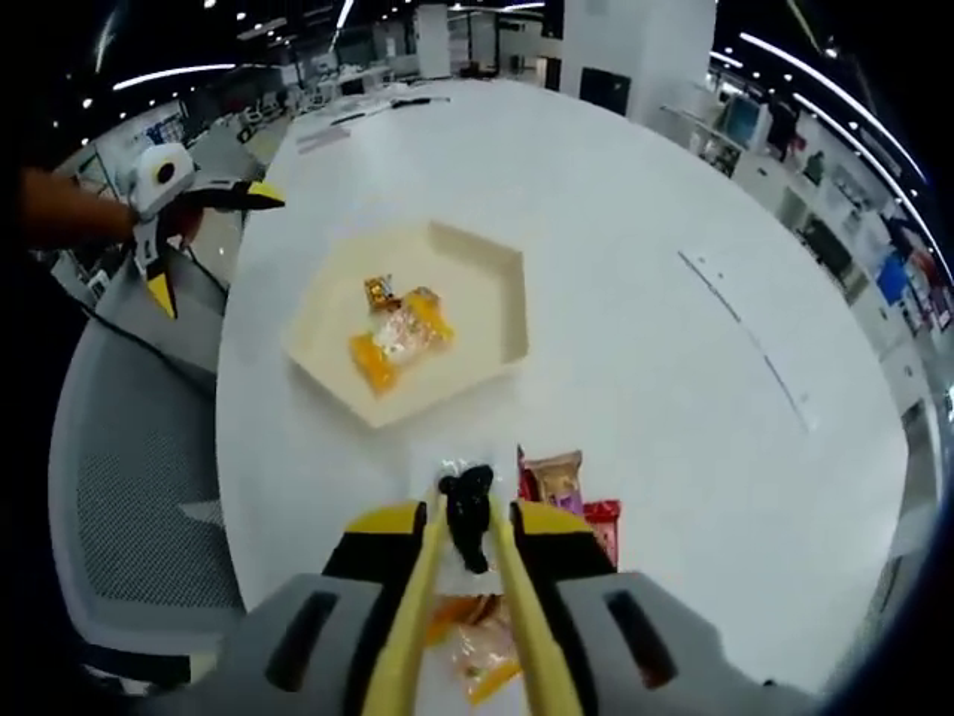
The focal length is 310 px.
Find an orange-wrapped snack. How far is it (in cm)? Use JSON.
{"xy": [412, 328], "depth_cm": 24.8}
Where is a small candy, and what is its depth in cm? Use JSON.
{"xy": [555, 473], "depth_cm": 19.2}
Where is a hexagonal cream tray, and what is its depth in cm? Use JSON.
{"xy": [474, 275], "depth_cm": 29.9}
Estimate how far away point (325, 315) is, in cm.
27.0
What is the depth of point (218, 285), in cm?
31.5
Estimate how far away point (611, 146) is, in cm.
55.1
